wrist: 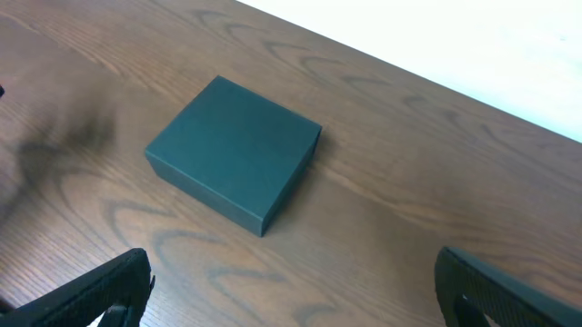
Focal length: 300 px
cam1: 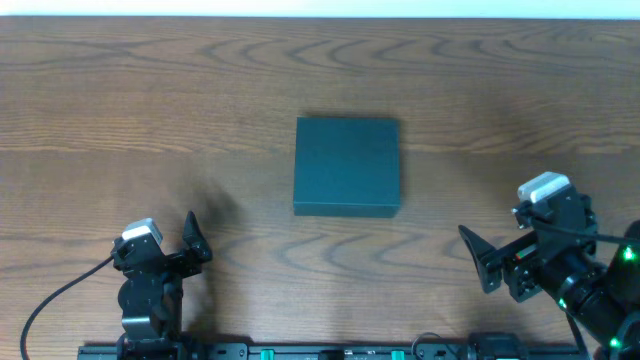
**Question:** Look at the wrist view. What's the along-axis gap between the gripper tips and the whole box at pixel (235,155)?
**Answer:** Roughly 32.0 centimetres.

